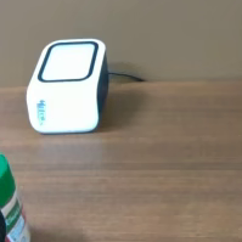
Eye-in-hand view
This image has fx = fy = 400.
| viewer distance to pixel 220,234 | 0.34 m |
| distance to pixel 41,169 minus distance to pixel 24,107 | -0.15 m |
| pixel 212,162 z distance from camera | 0.43 m |
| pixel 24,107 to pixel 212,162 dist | 0.31 m |
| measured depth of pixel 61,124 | 0.53 m |
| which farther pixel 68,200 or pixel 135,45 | pixel 135,45 |
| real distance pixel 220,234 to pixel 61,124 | 0.26 m |
